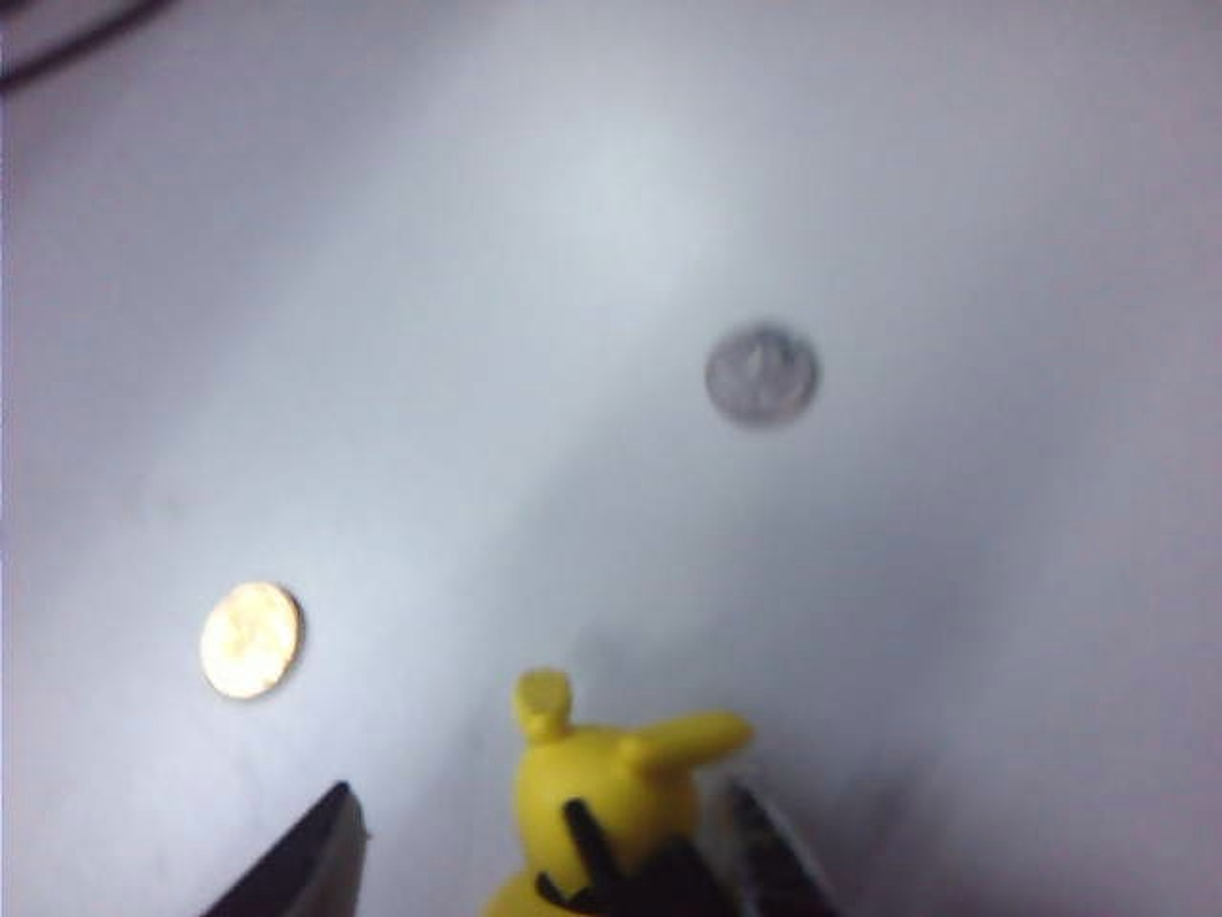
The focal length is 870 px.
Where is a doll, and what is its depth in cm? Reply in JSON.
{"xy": [600, 791], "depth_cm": 10.4}
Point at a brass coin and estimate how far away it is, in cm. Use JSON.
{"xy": [251, 640], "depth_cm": 16.1}
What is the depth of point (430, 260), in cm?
18.5
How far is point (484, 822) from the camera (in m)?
0.136
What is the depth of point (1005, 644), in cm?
12.3
